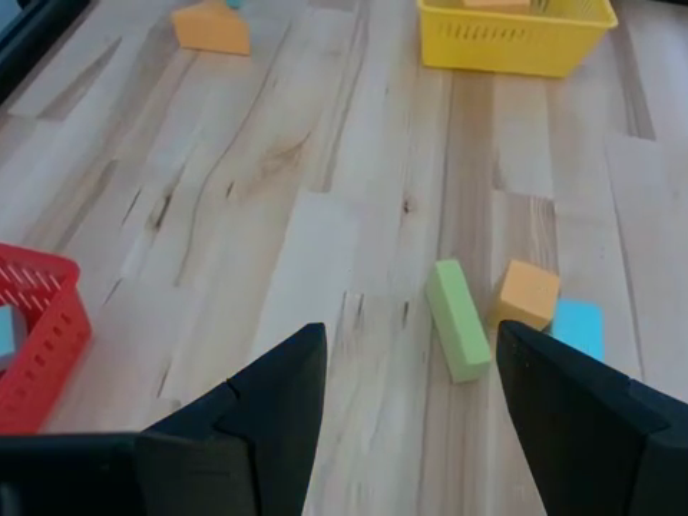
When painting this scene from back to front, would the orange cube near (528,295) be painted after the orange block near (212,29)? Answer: Yes
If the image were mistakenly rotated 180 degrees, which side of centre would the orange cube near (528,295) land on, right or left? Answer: Left
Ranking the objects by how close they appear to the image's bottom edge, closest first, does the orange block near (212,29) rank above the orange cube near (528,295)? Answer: No
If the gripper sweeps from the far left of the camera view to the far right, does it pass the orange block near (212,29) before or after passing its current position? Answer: Before
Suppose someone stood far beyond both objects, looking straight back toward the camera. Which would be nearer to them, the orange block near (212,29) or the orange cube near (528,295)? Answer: The orange block
